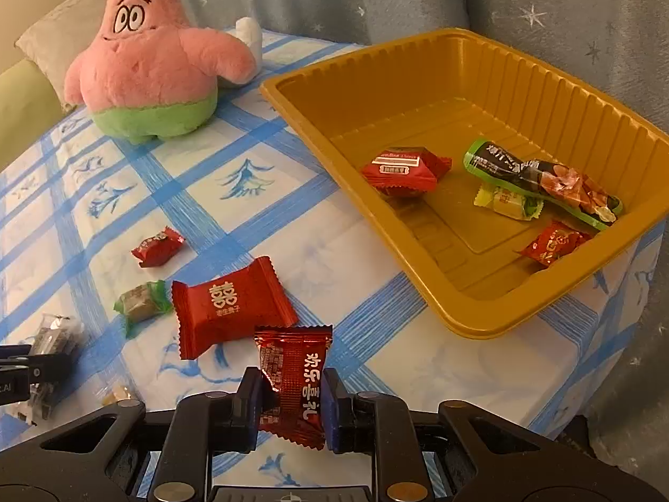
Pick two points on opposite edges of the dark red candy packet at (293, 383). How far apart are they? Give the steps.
Actual size ≈ 4.4 cm
Endpoints: (293, 327), (293, 442)
Size in the image = 442 − 327 = 115 px
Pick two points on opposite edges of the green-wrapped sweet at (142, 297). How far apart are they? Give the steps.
Actual size ≈ 2.4 cm
Endpoints: (137, 286), (152, 318)
Size in the image = √((152 − 137)² + (318 − 286)²) = 35 px
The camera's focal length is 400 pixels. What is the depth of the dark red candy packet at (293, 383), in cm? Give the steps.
Distance from the camera = focal length × actual size / size in the image = 400 × 4.4 / 115 = 15.3 cm
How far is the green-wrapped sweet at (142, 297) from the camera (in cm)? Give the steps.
Distance from the camera = focal length × actual size / size in the image = 400 × 2.4 / 35 = 27.4 cm
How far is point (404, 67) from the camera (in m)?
0.310
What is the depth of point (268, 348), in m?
0.150
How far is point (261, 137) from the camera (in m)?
0.369
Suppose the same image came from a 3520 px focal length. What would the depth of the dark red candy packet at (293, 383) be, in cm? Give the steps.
Distance from the camera = focal length × actual size / size in the image = 3520 × 4.4 / 115 = 134.7 cm
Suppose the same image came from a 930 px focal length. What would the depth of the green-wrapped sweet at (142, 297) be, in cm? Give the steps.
Distance from the camera = focal length × actual size / size in the image = 930 × 2.4 / 35 = 63.8 cm
